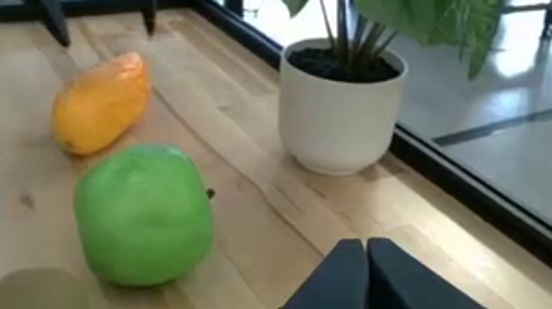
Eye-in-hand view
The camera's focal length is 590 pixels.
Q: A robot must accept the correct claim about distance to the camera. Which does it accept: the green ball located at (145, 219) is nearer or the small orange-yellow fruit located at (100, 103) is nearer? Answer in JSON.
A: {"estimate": "the green ball is nearer"}
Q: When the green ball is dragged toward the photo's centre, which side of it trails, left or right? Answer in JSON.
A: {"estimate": "left"}
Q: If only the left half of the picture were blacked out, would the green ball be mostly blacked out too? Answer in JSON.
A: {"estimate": "yes"}
